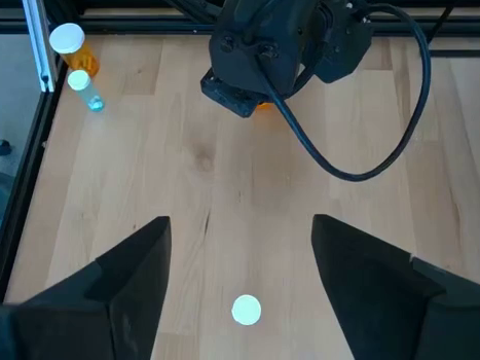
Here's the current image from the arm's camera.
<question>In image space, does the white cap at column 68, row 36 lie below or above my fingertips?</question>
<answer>above</answer>
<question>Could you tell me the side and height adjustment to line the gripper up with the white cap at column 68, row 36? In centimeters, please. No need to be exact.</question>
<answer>21 left and 7 up</answer>
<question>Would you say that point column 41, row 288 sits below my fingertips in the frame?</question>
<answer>yes</answer>
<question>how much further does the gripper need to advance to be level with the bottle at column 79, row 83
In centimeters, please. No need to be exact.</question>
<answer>33</answer>
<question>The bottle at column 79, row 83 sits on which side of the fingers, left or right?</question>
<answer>left</answer>
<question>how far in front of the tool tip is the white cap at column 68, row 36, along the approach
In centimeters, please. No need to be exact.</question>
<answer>37</answer>
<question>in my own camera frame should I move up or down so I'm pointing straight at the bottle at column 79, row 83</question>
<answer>up</answer>
